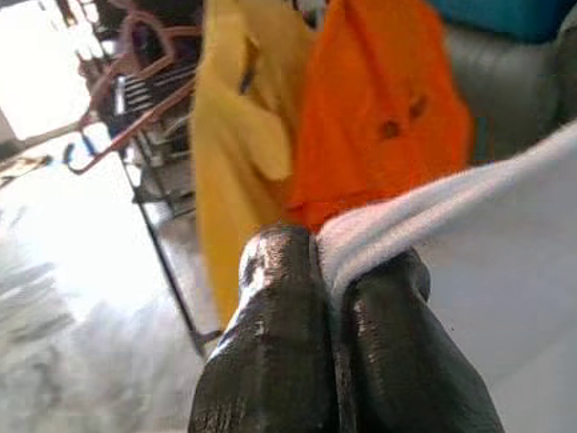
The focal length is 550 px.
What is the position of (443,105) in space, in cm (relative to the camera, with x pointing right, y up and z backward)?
(23.0, 16.5, -80.8)

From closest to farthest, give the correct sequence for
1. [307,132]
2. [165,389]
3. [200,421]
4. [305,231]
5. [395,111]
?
[200,421] < [305,231] < [307,132] < [395,111] < [165,389]

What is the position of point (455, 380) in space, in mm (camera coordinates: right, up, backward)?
(19, -19, -61)

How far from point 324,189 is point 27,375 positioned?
1131 millimetres

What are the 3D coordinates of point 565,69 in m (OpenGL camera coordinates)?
(0.532, 0.282, -1.041)

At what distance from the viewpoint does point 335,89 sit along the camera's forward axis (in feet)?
1.81

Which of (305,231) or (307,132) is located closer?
(305,231)

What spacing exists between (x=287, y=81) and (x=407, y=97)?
0.15 m

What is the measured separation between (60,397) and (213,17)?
1022 millimetres

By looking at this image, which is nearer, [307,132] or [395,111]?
[307,132]

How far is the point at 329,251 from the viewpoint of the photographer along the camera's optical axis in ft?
0.26

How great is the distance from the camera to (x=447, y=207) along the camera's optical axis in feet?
0.25

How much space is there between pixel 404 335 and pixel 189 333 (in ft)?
3.96

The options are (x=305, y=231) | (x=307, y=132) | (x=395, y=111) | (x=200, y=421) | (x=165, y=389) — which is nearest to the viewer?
(x=200, y=421)

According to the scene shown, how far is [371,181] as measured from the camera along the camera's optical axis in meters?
0.56

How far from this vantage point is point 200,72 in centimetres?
55.9

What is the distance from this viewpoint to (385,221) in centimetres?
8.0

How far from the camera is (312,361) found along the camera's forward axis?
63 millimetres

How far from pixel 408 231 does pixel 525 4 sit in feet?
3.97

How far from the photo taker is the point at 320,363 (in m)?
0.06

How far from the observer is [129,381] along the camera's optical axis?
1231mm

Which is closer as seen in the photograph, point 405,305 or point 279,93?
point 405,305

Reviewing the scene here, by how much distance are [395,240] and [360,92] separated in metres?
0.54
